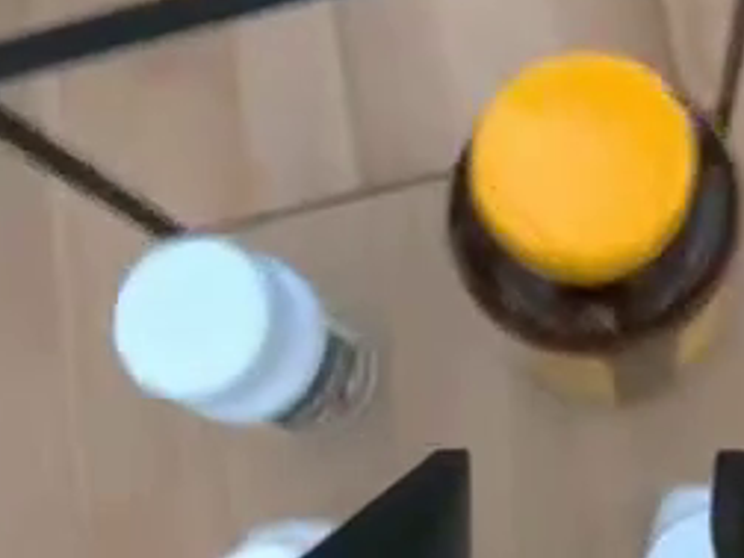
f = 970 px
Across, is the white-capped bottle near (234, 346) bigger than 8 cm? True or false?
False.
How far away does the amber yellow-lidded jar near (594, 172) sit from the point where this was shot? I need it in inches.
7.9 in.
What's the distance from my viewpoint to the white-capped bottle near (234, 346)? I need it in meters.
0.251 m.
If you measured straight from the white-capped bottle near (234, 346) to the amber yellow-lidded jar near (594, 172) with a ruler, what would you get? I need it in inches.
4.3 in.
